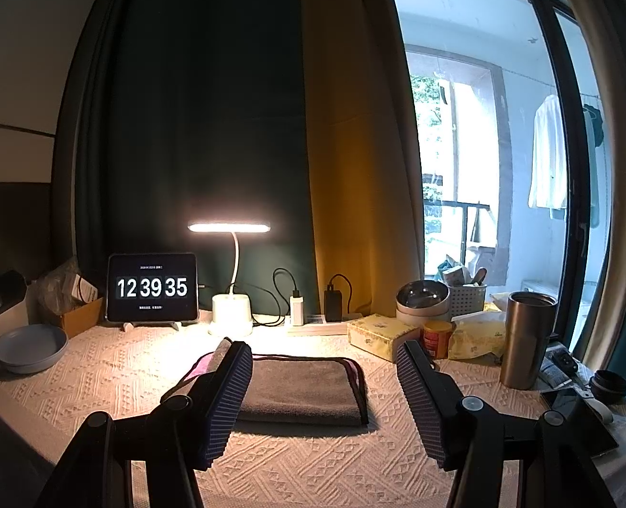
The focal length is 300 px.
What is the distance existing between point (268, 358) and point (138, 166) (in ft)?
1.989

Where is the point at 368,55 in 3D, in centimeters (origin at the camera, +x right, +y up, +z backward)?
(12.1, 46.0, -56.0)

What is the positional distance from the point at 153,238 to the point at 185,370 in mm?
409

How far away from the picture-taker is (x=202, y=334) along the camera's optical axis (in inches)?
24.73

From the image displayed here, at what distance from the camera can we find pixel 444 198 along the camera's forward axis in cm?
215.2

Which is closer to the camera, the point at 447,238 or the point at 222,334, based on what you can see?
the point at 222,334

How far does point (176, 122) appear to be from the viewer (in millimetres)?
664

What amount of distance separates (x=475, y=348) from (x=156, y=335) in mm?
669

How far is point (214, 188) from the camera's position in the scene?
69.0 cm

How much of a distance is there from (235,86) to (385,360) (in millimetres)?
710

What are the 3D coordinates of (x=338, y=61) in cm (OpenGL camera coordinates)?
(5.5, 45.9, -59.3)

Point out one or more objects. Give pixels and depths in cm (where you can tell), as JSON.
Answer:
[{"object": "blue plate", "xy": [31, 346]}, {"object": "tablet clock", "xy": [151, 288], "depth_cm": 65.8}, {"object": "lit desk lamp", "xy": [232, 308], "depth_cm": 66.6}, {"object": "steel tumbler", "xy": [526, 340], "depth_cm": 34.8}, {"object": "tissue box", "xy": [378, 334], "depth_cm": 52.9}]

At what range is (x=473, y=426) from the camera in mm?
62

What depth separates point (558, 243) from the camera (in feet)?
5.740

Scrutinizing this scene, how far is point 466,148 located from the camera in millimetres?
2014

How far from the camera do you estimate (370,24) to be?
0.541 m

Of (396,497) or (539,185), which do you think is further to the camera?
(539,185)

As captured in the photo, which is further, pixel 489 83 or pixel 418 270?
pixel 489 83
